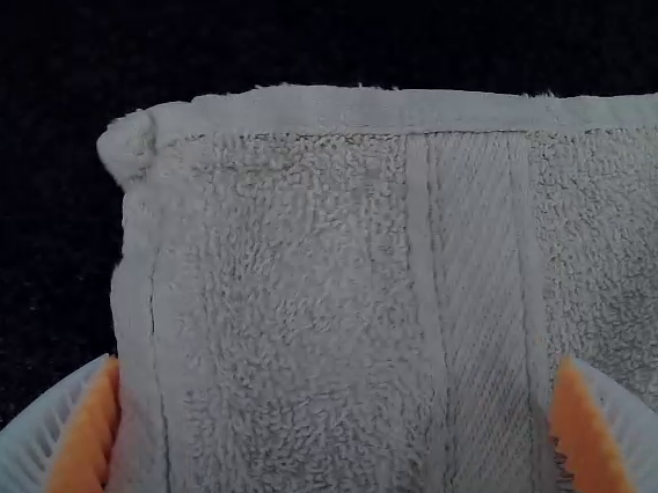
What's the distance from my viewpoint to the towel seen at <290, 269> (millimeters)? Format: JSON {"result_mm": 122}
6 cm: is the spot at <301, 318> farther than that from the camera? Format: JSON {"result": true}
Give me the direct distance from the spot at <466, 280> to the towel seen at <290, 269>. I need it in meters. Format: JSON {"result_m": 0.035}
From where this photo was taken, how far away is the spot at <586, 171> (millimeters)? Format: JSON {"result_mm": 131}
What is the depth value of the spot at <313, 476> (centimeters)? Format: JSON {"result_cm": 11.5}
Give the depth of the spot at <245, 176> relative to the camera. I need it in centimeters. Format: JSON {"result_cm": 12.3}
